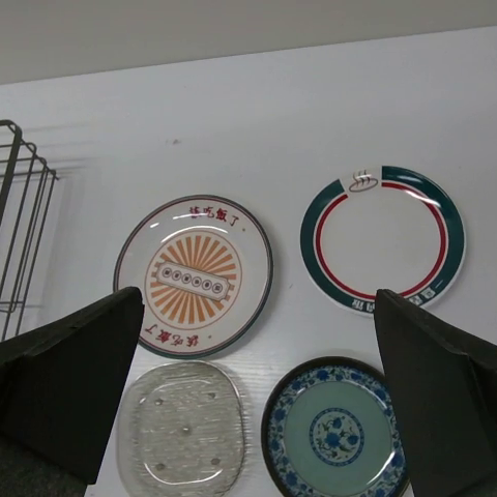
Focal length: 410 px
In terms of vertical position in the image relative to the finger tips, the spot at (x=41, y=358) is further down.
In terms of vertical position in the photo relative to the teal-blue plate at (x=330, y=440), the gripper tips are further up.
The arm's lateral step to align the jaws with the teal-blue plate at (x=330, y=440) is 6.4 centimetres right.
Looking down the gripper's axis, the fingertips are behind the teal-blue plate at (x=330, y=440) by 3.0 centimetres.
